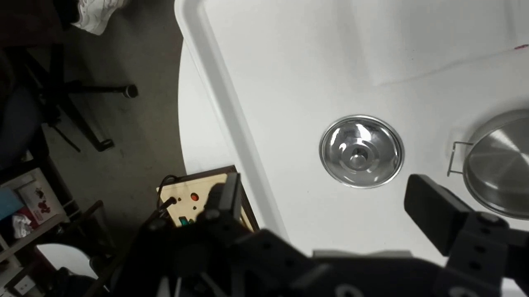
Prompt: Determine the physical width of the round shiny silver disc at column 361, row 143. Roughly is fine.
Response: 9 centimeters

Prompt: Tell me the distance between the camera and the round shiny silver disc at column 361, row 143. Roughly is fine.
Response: 34 centimeters

